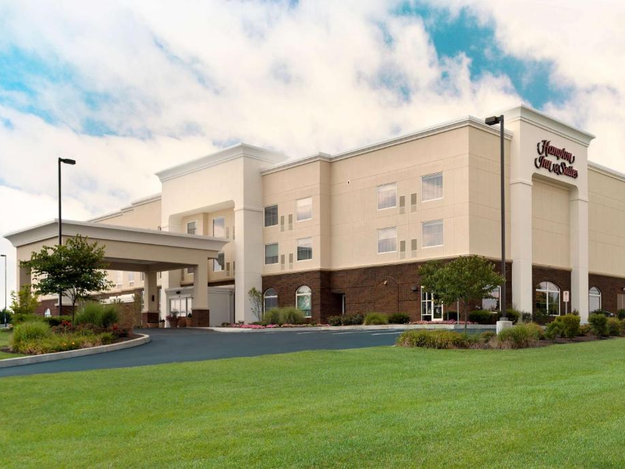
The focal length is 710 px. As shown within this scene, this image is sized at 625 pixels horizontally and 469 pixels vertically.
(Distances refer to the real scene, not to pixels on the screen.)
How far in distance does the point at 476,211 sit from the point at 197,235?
58.3 feet

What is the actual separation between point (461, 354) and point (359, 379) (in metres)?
6.04

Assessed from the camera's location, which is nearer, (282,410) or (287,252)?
(282,410)

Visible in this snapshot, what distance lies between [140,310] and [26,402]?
134 feet

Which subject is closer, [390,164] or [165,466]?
[165,466]

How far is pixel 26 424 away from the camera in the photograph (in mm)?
11173

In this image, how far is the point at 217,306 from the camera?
163ft

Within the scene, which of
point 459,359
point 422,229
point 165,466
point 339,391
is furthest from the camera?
point 422,229

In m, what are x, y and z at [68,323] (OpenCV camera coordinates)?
(-10.10, 3.67, 29.27)

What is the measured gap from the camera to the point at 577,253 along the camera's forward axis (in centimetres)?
4684

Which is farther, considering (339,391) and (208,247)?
(208,247)

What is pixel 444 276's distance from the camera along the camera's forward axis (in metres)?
24.7

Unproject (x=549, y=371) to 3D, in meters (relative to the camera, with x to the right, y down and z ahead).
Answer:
(4.74, 2.75, 14.24)

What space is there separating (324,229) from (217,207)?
9.76 metres

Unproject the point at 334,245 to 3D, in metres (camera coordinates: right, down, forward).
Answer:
(1.46, 0.73, 47.08)

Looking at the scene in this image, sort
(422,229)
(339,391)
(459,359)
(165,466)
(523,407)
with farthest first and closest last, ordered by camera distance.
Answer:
(422,229) > (459,359) > (339,391) > (523,407) > (165,466)

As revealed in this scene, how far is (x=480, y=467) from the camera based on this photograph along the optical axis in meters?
7.30

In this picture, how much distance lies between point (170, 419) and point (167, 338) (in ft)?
66.2

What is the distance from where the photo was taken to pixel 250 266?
1953 inches

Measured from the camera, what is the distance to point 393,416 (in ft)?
32.1

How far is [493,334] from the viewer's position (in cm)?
2289

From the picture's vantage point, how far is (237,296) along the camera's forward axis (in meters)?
49.2

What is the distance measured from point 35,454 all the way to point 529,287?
36.6m
